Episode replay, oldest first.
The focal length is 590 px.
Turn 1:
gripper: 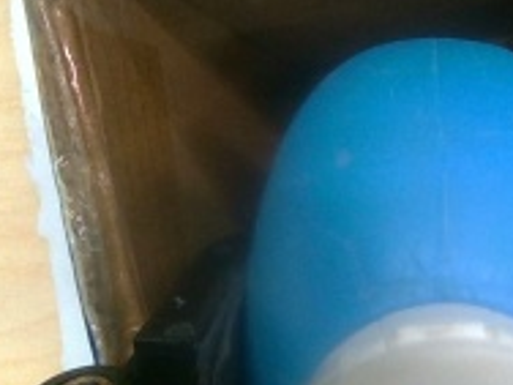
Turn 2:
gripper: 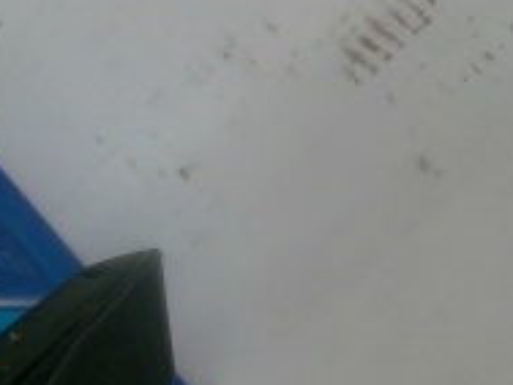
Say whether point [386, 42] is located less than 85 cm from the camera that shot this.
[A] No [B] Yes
[B] Yes

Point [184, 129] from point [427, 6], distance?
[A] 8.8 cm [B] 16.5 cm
[B] 16.5 cm

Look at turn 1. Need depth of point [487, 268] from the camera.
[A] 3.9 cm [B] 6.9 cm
[B] 6.9 cm

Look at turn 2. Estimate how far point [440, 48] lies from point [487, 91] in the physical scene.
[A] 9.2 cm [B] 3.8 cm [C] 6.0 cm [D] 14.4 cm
[B] 3.8 cm

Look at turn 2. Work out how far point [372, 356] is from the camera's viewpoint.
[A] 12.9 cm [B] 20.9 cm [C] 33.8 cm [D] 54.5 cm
[C] 33.8 cm

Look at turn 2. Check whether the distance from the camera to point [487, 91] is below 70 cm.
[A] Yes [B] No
[A] Yes

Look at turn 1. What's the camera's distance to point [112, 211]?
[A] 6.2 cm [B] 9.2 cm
[B] 9.2 cm

